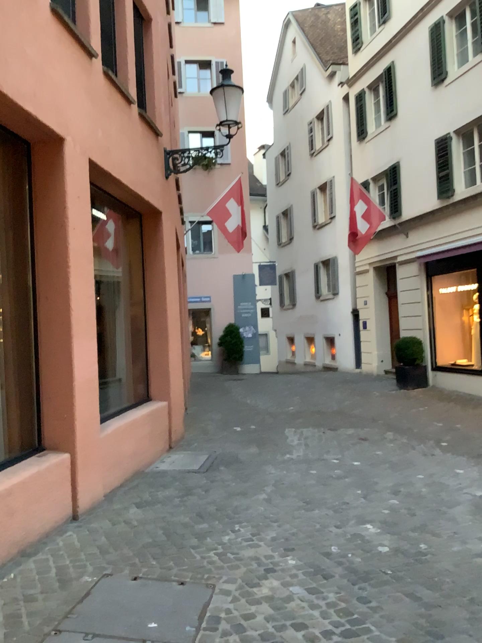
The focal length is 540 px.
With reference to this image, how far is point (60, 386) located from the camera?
176 inches

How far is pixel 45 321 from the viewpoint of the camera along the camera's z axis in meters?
4.52

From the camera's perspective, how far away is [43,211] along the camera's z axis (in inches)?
179

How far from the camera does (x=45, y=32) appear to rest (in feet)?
14.0

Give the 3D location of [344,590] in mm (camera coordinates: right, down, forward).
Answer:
(619, 1640, 3205)

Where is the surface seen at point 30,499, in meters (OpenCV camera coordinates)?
(-1.44, 1.27, 3.70)

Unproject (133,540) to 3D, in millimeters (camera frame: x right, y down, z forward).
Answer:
(-773, 1631, 3896)

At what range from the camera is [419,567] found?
3545 mm

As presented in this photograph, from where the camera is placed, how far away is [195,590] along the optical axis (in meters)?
3.16

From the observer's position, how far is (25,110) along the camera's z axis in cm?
387

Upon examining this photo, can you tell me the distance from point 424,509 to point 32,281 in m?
3.92

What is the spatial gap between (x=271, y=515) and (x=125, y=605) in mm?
1752

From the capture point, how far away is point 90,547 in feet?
12.3

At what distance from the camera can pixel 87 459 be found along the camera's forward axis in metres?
4.64
